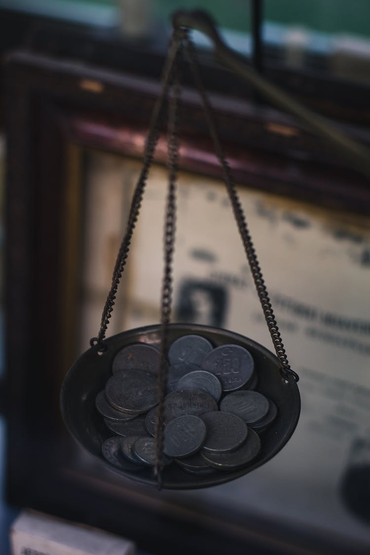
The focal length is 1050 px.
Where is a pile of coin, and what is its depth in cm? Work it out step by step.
Pixel: (190, 408)
Edge pixels: (97, 408), (275, 406)
Size in the image = sqrt((275 - 97)^2 + (408 - 406)^2) = 178 px
Actual size: about 8.4 cm
Distance = focal length * actual size / size in the image = 1050 * 8.4 / 178 = 49.6 cm
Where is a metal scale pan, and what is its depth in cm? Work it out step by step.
Pixel: (173, 475)
Edge pixels: (60, 396), (298, 407)
Size in the image = sqrt((298 - 60)^2 + (407 - 396)^2) = 238 px
Actual size: about 11.1 cm
Distance = focal length * actual size / size in the image = 1050 * 11.1 / 238 = 49.0 cm
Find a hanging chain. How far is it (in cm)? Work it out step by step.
Pixel: (167, 265)
Edge pixels: (157, 484), (177, 61)
Size in the image = sqrt((177 - 157)^2 + (484 - 61)^2) = 423 px
Actual size: about 19.0 cm
Distance = focal length * actual size / size in the image = 1050 * 19.0 / 423 = 47.2 cm
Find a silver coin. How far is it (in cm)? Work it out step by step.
Pixel: (235, 455)
Edge pixels: (208, 464), (260, 444)
Size in the image = sqrt((260 - 208)^2 + (464 - 444)^2) = 56 px
Actual size: about 2.5 cm
Distance = focal length * actual size / size in the image = 1050 * 2.5 / 56 = 46.9 cm
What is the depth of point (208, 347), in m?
0.520
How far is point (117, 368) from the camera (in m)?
0.511
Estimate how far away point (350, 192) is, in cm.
63.6
